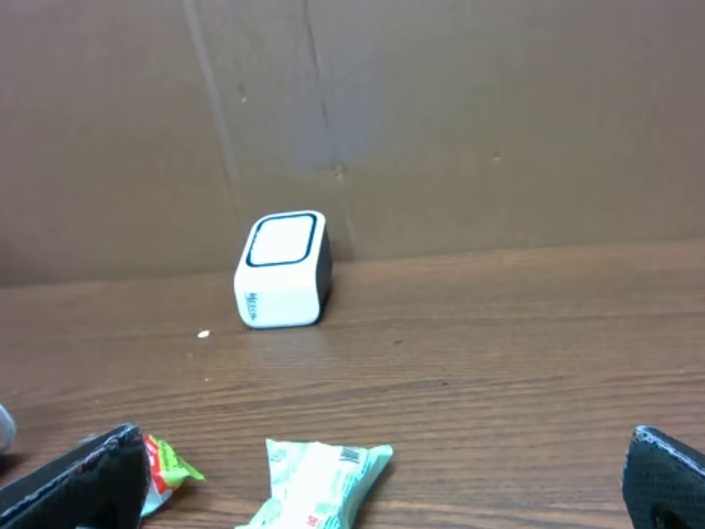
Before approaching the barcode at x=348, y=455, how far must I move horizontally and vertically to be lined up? In the wrist camera view, aligning the jaws with the barcode at x=348, y=455 takes a move of 0.9 inches left and 6.1 inches down.
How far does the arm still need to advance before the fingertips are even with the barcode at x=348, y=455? The forward offset of the barcode at x=348, y=455 from the gripper's fingertips along the tool axis is 6.1 inches.
